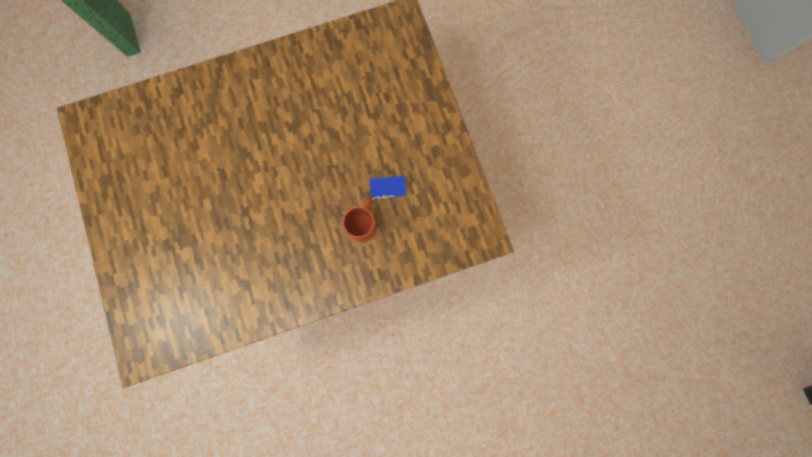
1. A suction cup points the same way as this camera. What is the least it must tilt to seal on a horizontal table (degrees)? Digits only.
9
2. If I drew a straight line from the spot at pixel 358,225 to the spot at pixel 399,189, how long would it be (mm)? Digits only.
140
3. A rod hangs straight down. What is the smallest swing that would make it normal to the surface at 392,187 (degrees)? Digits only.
38
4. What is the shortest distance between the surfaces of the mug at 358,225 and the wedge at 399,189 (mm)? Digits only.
30
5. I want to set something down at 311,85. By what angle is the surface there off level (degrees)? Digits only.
0
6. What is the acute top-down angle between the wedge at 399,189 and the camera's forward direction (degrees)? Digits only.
86
